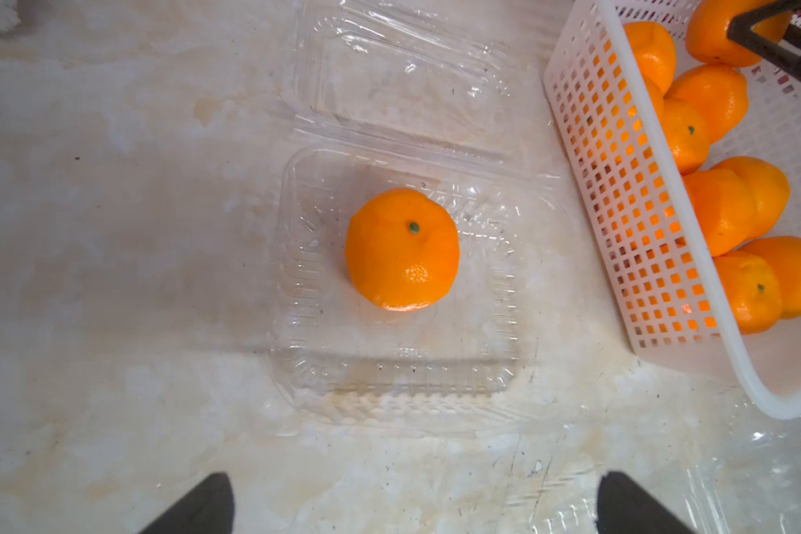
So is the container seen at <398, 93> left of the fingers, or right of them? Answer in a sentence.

To grasp the container seen at <398, 93>, the jaws have to slide left.

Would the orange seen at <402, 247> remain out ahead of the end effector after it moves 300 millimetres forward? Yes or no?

No.

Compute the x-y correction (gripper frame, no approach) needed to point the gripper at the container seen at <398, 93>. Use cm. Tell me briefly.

It's 1.2 centimetres to the left and 7.7 centimetres up.

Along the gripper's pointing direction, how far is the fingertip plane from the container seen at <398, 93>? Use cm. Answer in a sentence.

The gripper's remaining advance to be level with the container seen at <398, 93> is 28.2 centimetres.

